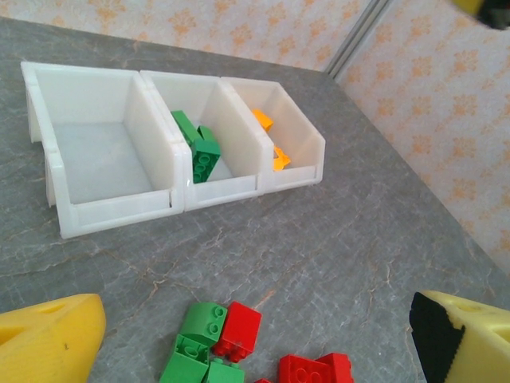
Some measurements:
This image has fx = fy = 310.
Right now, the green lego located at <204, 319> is 21.2 cm from the gripper tips.
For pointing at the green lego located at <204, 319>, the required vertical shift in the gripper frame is down.
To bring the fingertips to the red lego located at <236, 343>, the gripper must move 1.6 cm left, 17.1 cm down and 12.3 cm forward.
